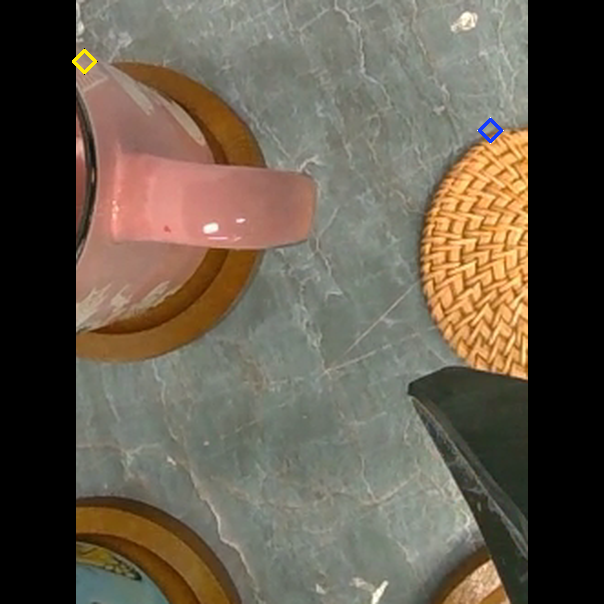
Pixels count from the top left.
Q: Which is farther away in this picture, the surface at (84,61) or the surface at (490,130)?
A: the surface at (490,130)
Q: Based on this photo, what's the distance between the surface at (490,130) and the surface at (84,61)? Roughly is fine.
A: 152 mm
